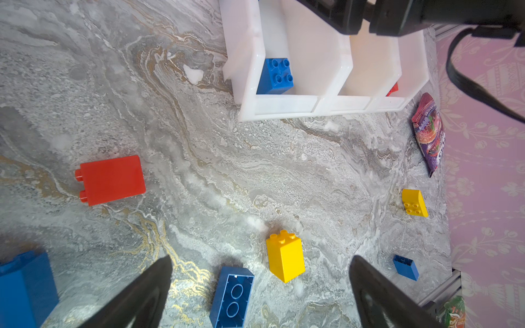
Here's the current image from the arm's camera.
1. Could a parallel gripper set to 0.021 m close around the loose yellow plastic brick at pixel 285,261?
no
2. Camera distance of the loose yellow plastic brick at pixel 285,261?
0.211 m
